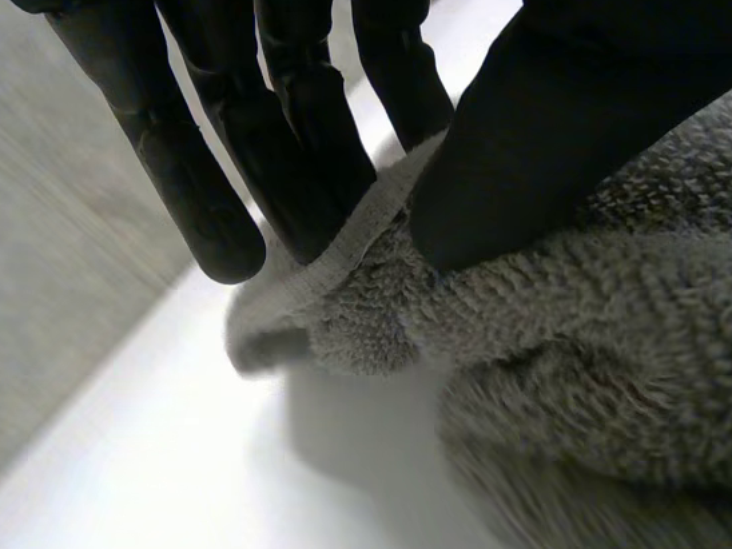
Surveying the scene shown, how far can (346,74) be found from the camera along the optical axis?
0.770 metres

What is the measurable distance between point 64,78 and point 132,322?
26.3 cm

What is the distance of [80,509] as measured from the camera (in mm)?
324

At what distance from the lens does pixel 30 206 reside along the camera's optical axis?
0.515m

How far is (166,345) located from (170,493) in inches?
7.20

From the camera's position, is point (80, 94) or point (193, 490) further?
point (80, 94)

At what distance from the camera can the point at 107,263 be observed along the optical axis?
55.8 cm

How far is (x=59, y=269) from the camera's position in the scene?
529mm

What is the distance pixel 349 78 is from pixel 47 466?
0.615 meters

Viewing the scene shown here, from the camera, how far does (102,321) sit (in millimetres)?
552

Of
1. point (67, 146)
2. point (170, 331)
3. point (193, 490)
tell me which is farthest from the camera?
point (67, 146)

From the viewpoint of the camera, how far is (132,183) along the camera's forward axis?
1.893 feet

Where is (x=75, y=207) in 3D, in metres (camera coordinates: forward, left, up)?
(0.540, 0.300, 0.069)

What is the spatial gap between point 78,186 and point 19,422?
0.240m

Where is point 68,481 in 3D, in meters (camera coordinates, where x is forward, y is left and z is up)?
(0.363, 0.206, -0.144)

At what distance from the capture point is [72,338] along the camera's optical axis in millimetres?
534

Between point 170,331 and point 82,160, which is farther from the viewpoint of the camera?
point 82,160

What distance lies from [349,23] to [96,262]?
0.500 meters

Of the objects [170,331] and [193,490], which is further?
[170,331]

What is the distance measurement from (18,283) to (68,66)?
0.230 meters

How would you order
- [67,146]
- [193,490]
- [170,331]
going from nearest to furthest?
[193,490], [170,331], [67,146]

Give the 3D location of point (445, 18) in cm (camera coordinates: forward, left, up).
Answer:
(75.2, -11.5, 37.1)

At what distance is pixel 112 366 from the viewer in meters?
0.492
